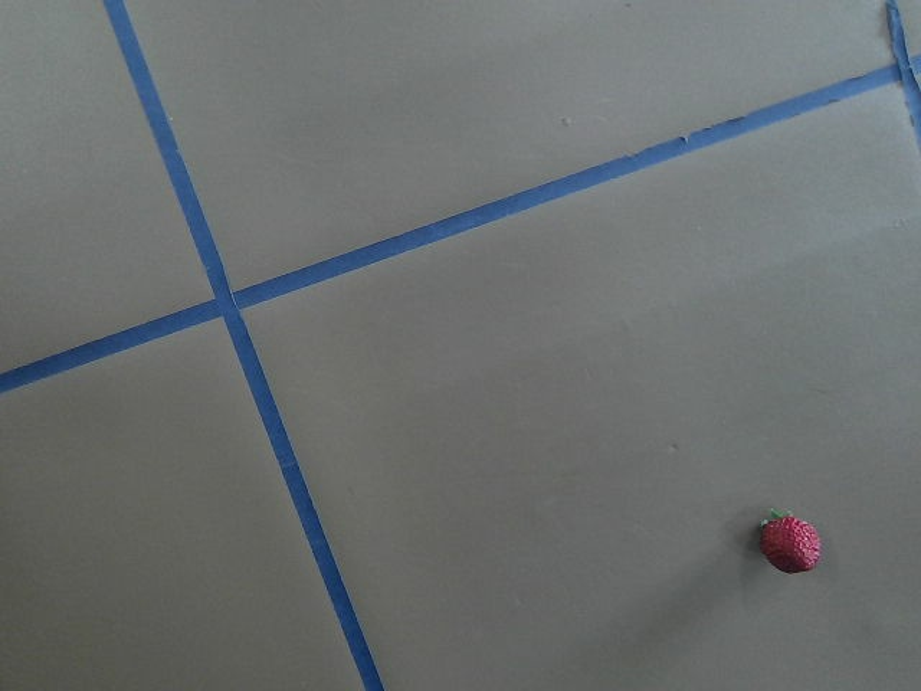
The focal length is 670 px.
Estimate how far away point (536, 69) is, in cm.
36.4
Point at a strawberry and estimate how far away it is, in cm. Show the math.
Pixel: (792, 546)
Endpoints: (777, 566), (801, 520)
Span in the image = √((801 - 777)² + (566 - 520)²) = 52 px
Real span ≈ 2.9 cm
Depth = focal length × real span / span in the image = 670 × 2.9 / 52 = 37.4 cm
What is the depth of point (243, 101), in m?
0.355
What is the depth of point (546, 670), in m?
0.381
